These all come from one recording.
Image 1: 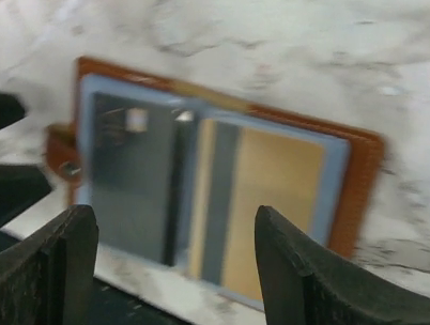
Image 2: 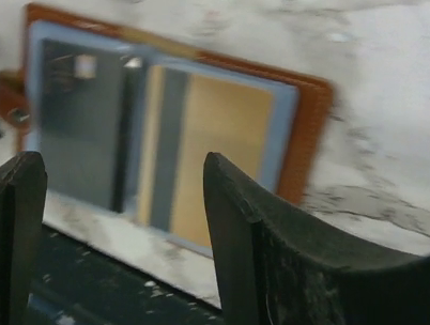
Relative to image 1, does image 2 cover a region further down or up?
Down

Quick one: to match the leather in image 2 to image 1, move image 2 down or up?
Down

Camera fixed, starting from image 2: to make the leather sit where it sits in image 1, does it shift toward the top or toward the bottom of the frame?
Toward the bottom

